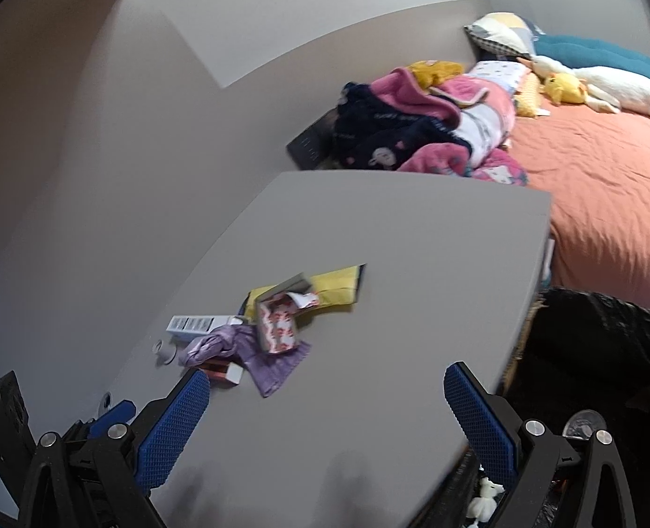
- the spot at pixel <282, 416> camera depth: 224 mm
- the spot at pixel <458, 479> z distance from camera: 189 mm
- measured depth of the spot at pixel <466, 69>: 1072 mm
- dist the spot at pixel <440, 213> to the spot at pixel <372, 278>: 106 mm
- distance from camera to the spot at pixel <454, 395>: 95 mm
